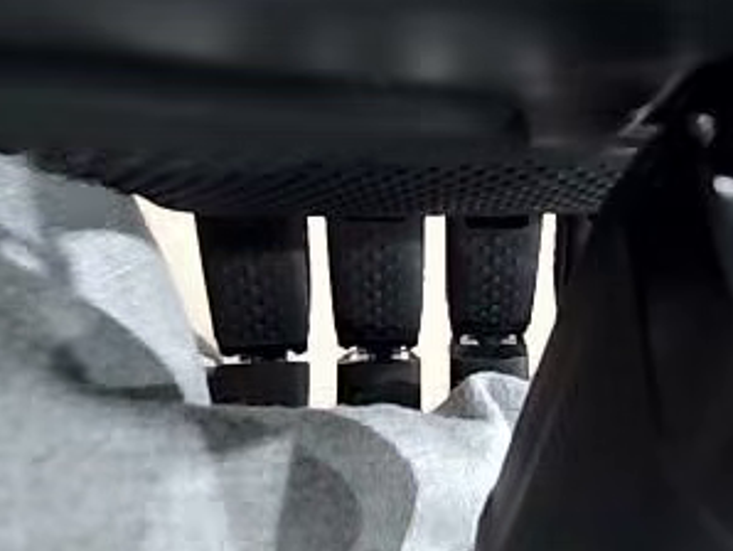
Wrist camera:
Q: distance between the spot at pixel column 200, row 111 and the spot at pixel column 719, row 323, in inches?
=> That's roughly 1.9 inches.
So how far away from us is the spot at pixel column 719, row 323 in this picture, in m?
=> Looks like 0.054 meters.
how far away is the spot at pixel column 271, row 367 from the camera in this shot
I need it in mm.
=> Estimated at 144 millimeters.
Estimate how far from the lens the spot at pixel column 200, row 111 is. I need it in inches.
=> 2.7 inches, roughly.
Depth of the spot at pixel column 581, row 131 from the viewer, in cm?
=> 6.7 centimeters or so.
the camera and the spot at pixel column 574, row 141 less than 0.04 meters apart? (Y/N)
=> N.
